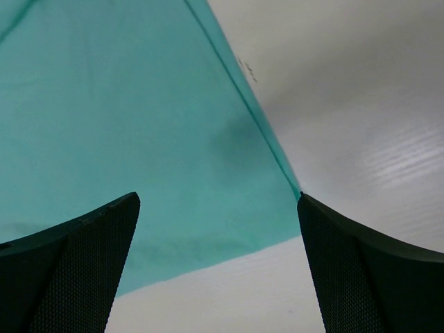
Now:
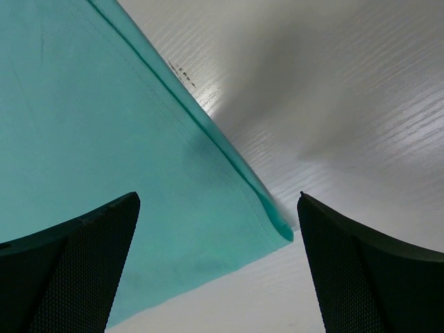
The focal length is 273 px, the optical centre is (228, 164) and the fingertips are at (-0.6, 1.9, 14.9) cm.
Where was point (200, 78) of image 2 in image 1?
[262, 73]
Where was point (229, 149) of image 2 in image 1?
[270, 136]
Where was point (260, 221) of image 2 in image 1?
[287, 208]
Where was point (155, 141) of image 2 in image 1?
[204, 121]
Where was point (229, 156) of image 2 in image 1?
[270, 142]
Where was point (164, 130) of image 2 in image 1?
[216, 112]
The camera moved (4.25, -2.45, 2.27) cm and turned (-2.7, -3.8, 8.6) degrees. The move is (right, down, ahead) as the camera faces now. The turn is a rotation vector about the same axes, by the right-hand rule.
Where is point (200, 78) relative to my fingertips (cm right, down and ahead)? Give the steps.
Match in image 1: (262, 73)
Lens distortion: small
With the camera's turn undone = (262, 73) rotated by (2.7, 3.8, -8.6) degrees = (266, 52)
Disparity in x = 266 - 200 = 66 px
Pixels from centre = 266 - 228 = 38 px
Depth = (focal length * move right - pixels from centre * move ahead) / disparity = (273 * 4.25 - 38 * 2.27) / 66 = (1160.25 - 86.26) / 66 = 1073.99 / 66 = 16.3 cm
Right of the camera = (x - centre x) * depth / focal length = (200 - 228) * 16.3 / 273 = -1.7 cm
Down from the camera = (y - centre y) * depth / focal length = (78 - 164) * 16.3 / 273 = -5.1 cm
Offset = (right, down, depth) - fingertips = (-1.7, -5.1, 16.3) - (-0.6, 1.9, 14.9) = (-1.1, -7.0, 1.4) cm
If I closed now, would that point be between the fingertips? no
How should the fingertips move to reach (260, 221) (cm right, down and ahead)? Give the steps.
Match in image 1: (287, 208)
Lens distortion: small
With the camera's turn undone = (287, 208) rotated by (2.7, 3.8, -8.6) degrees = (311, 185)
Disparity in x = 311 - 260 = 51 px
Pixels from centre = 311 - 228 = 83 px
Depth = (focal length * move right - pixels from centre * move ahead) / disparity = (273 * 4.25 - 83 * 2.27) / 51 = (1160.25 - 188.41) / 51 = 971.84 / 51 = 19.1 cm
Right of the camera = (x - centre x) * depth / focal length = (260 - 228) * 19.1 / 273 = 2.2 cm
Down from the camera = (y - centre y) * depth / focal length = (221 - 164) * 19.1 / 273 = 4.0 cm
Offset = (right, down, depth) - fingertips = (2.2, 4.0, 19.1) - (-0.6, 1.9, 14.9) = (2.8, 2.1, 4.2) cm
If I closed now, would that point be between the fingertips? no
